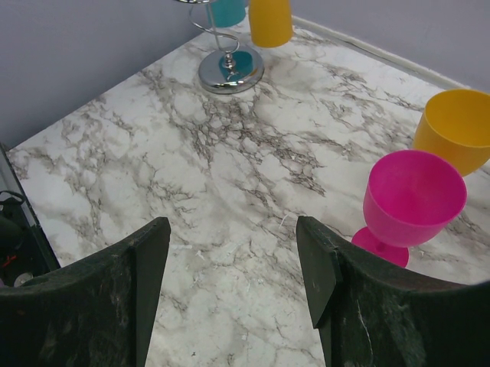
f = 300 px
Q: To slide the yellow cup at 453,130 away from the centre of the photo, which side of it should I push, right or left?
A: left
Q: If you push the pink plastic cup at 416,191 sideways from its left side, as seen from the camera, does it move away from the gripper or toward the gripper?
A: away from the gripper
Q: Tearing strips off a print of this image starting at its bottom, which of the pink plastic cup at 416,191 or the yellow cup at 453,130 is torn away first?
A: the pink plastic cup
